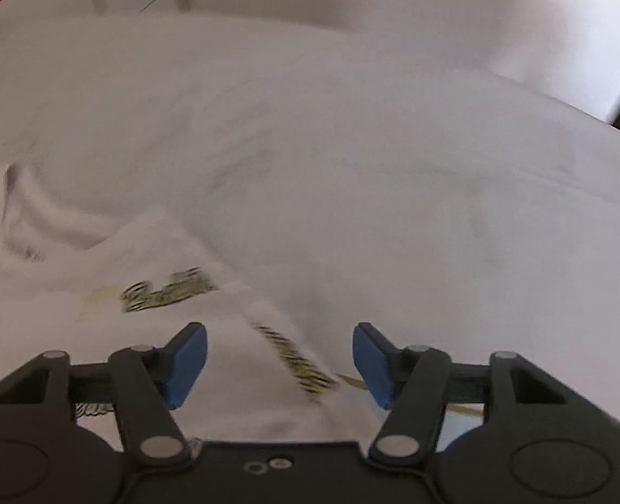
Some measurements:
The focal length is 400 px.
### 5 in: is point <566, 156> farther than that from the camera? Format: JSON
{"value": true}

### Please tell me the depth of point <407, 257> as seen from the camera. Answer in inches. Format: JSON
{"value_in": 7.9}

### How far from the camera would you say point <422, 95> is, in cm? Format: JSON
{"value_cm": 26.0}

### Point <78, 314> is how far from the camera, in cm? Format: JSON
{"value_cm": 18.0}

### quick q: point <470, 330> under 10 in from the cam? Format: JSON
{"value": true}

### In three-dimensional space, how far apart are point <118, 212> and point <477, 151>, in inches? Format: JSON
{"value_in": 8.8}

